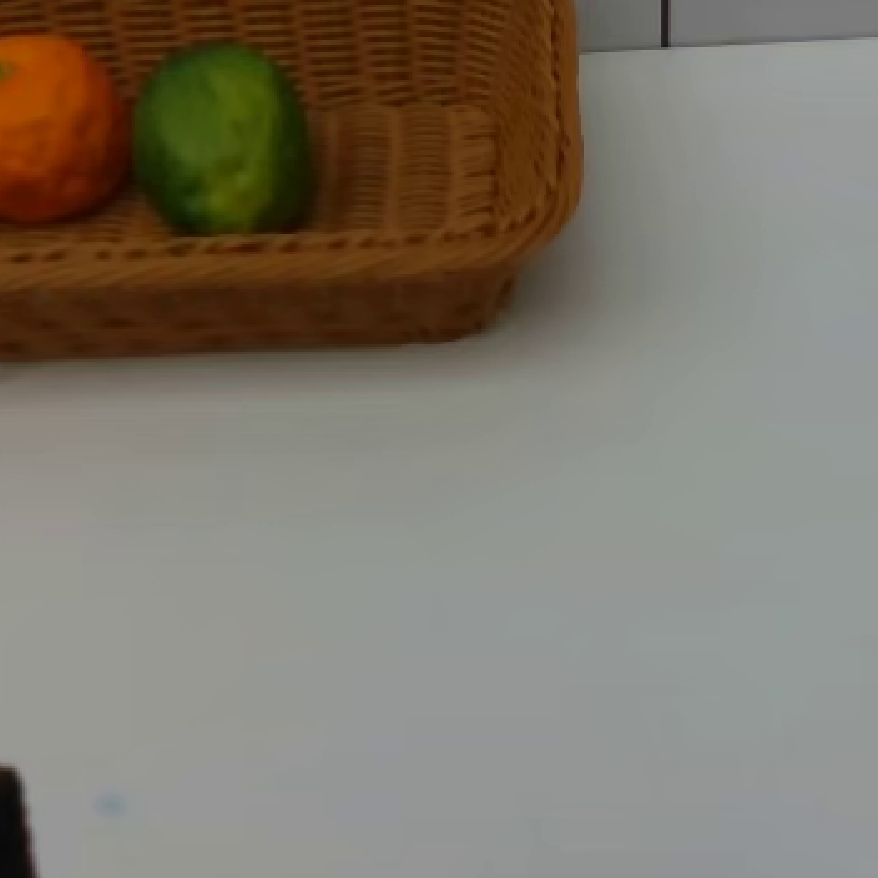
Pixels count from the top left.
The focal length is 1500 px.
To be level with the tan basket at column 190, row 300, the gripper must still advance 37.9 cm.
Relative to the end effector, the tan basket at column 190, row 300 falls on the left.
